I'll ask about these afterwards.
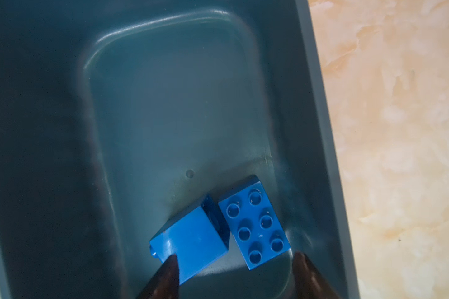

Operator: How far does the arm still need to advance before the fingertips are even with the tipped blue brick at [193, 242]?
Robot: 28 millimetres.
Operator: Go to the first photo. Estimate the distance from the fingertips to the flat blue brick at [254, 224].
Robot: 47 millimetres.
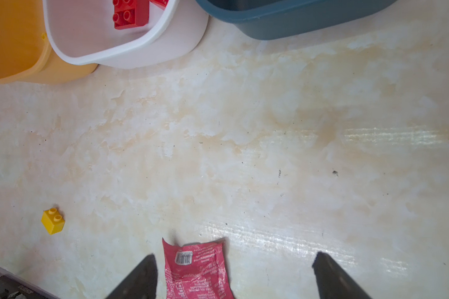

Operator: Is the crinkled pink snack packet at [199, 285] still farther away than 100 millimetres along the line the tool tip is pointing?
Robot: No.
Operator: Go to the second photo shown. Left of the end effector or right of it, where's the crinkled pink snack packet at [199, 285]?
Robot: Left.
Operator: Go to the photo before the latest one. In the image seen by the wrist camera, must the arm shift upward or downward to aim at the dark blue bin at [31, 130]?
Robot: Up.
